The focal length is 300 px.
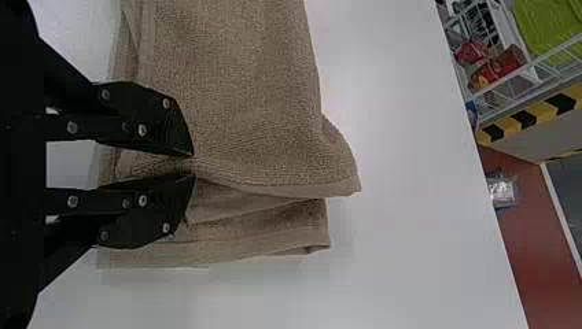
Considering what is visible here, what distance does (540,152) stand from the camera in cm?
218.3

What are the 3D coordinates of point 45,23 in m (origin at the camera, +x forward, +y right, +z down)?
(0.212, -0.179, -0.100)

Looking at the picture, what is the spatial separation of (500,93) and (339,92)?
1.397 m

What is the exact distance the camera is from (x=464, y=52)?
146.9 cm

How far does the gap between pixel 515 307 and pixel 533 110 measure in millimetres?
1924

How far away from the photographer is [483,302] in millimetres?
323

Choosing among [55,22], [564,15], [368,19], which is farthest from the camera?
[564,15]

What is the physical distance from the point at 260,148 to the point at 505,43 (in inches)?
74.93

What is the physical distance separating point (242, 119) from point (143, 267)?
0.123 metres

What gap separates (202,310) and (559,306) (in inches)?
101.36

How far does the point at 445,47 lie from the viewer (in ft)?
1.667

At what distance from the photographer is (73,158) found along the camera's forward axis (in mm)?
190

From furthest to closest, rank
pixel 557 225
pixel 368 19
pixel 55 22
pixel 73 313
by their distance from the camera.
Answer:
pixel 557 225
pixel 368 19
pixel 55 22
pixel 73 313

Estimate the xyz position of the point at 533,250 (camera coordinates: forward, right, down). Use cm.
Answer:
(198.7, 160.0, 58.7)

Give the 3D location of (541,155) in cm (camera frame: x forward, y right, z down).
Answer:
(221.4, 184.6, -5.7)

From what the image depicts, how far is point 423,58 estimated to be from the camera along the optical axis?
45.7cm

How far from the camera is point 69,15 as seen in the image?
22.2 centimetres

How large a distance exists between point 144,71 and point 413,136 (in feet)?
0.993

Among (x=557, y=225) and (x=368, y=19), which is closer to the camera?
(x=368, y=19)

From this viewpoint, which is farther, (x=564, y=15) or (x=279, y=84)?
(x=564, y=15)

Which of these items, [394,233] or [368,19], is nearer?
[394,233]

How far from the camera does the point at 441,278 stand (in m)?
0.305

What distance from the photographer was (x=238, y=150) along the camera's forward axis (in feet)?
0.729
